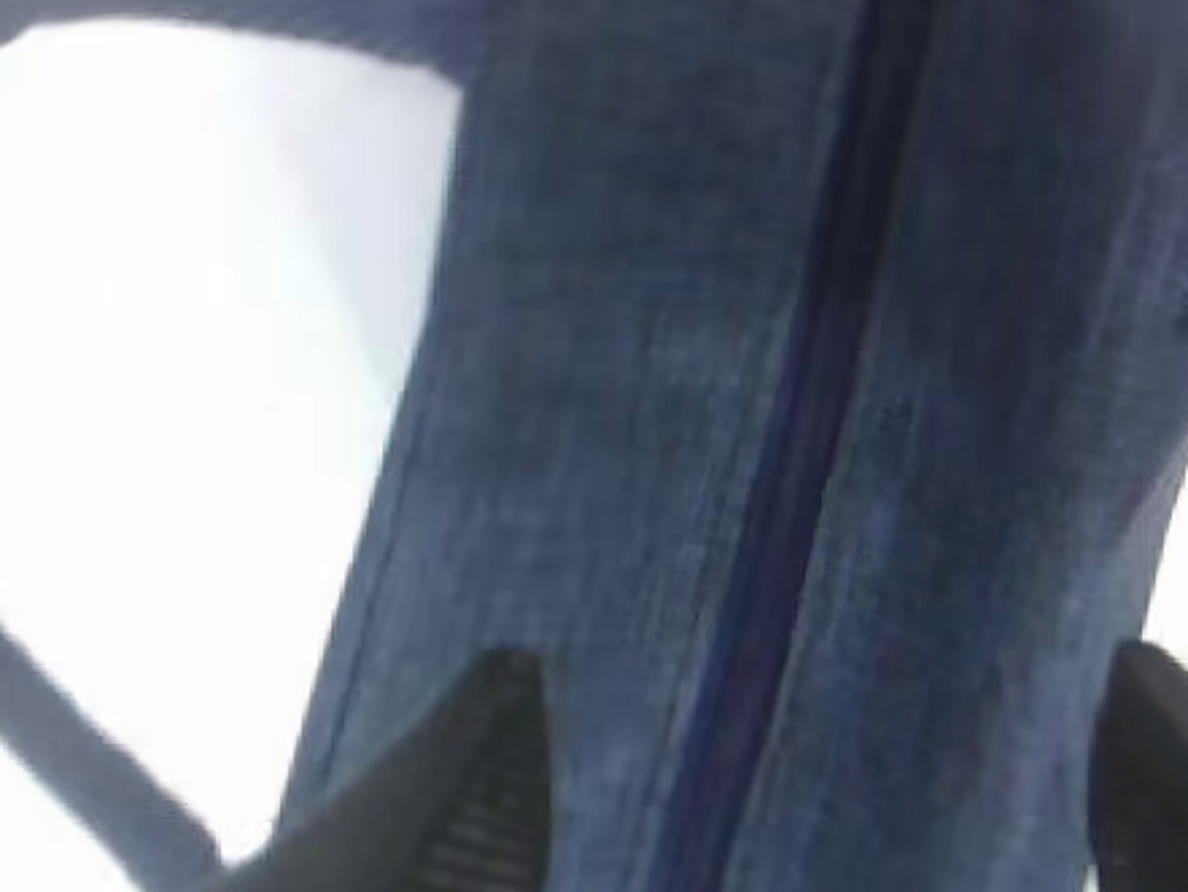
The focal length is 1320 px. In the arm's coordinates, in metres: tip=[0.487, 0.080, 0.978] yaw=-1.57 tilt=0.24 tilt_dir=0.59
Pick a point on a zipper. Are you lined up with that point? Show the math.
Zipper: pixel (693, 817)
Where the gripper would land: (922, 369)
Offset right in the picture: about -0.022 m
Offset up in the picture: about -0.036 m
Picture right, in the arm's axes = (cos(yaw), sin(yaw)) = (cos(-1.57), sin(-1.57)) = (0.001, -1.000)
Picture up, in the arm's axes = (-sin(yaw), cos(yaw)) = (1.000, 0.001)
Move = offset right * picture right + offset up * picture up = -0.022 * (0.001, -1.000) + (-0.036) * (1.000, 0.001) = (-0.036, 0.022) m
New position = tip + move = (0.487, 0.080) + (-0.036, 0.022) = (0.451, 0.102) m
Distance to move = sqrt((-0.036)^2 + 0.022^2) = 0.042 m
Lined up (within 0.02 m)? 0.042 >= 0.02, so no
